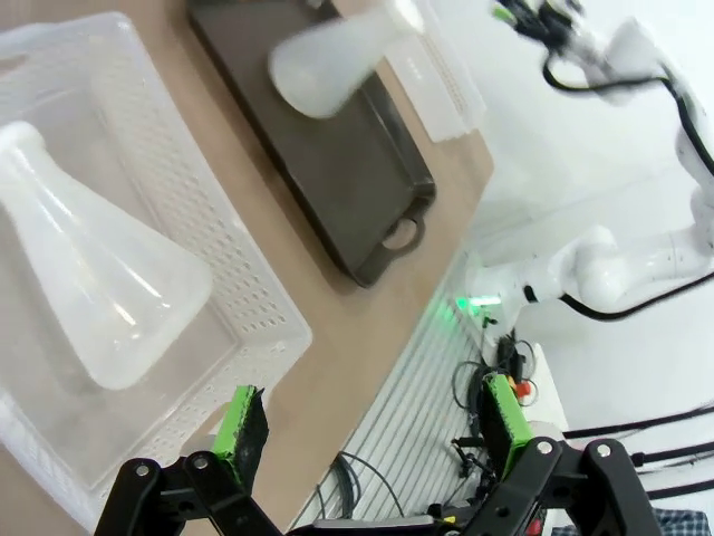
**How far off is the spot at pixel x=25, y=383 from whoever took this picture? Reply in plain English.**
The depth of the spot at pixel x=25, y=383 is 19.2 centimetres.

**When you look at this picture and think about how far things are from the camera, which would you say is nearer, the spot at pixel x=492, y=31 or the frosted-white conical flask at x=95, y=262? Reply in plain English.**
Of the spot at pixel x=492, y=31 and the frosted-white conical flask at x=95, y=262, the lower depth value goes to the frosted-white conical flask at x=95, y=262.

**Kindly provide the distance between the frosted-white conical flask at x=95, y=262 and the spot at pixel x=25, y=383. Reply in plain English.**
The straight-line distance between the frosted-white conical flask at x=95, y=262 and the spot at pixel x=25, y=383 is 10.6 centimetres.

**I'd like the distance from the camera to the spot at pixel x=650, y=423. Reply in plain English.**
Looking through the camera, the spot at pixel x=650, y=423 is about 86.5 centimetres away.

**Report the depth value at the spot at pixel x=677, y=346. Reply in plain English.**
Measured from the camera, the spot at pixel x=677, y=346 is 138.7 centimetres away.

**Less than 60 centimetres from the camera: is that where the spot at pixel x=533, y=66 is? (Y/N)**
N.

